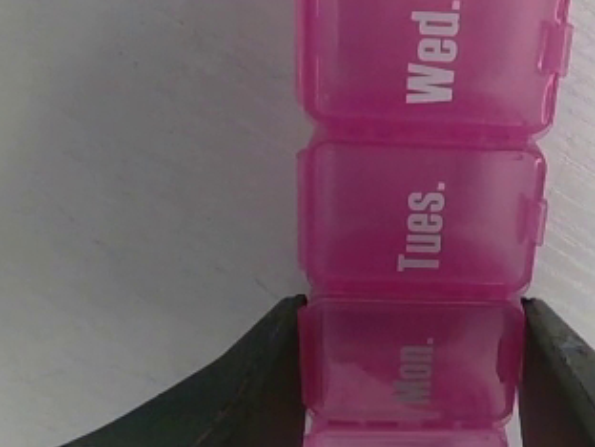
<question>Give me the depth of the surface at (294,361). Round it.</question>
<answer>13 centimeters.</answer>
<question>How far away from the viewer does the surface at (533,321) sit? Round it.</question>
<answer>12 centimeters.</answer>
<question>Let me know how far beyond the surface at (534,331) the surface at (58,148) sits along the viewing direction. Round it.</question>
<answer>3 centimeters.</answer>
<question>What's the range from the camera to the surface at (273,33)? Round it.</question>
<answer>13 centimeters.</answer>
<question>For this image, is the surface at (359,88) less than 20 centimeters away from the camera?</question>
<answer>Yes.</answer>
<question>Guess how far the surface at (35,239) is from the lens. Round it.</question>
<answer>16 centimeters.</answer>
